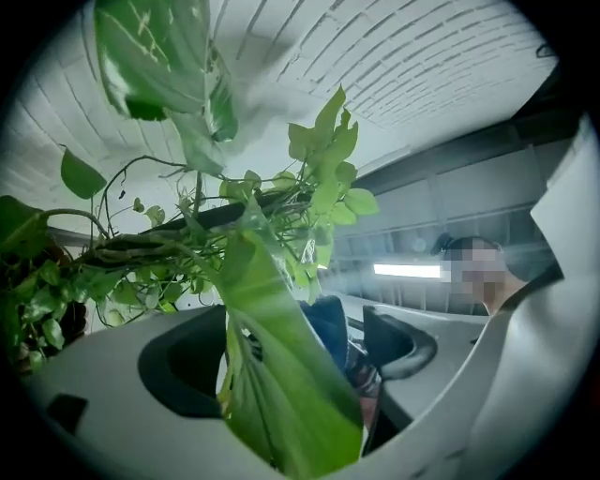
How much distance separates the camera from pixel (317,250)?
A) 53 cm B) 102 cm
A
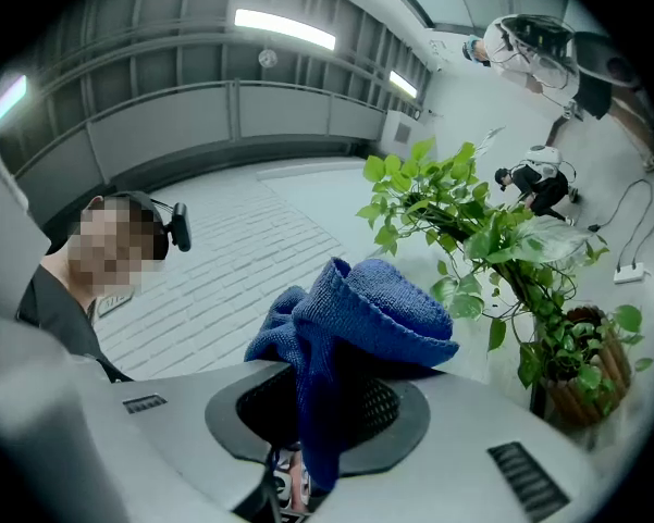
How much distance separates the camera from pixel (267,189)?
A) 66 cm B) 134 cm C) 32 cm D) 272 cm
B
